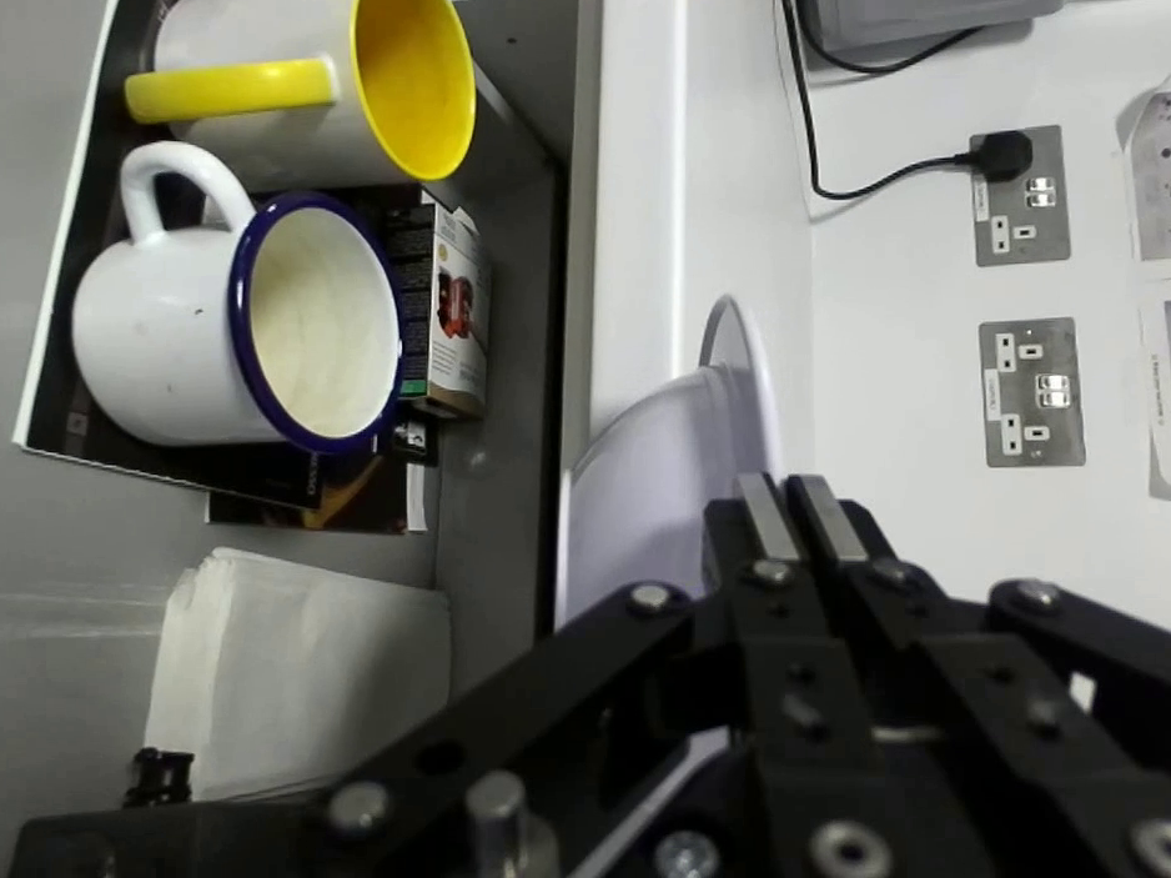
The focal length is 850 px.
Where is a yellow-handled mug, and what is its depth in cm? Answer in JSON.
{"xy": [311, 80], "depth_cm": 29.2}
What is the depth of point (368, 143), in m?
0.314
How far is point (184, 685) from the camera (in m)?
0.323
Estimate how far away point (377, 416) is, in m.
0.326
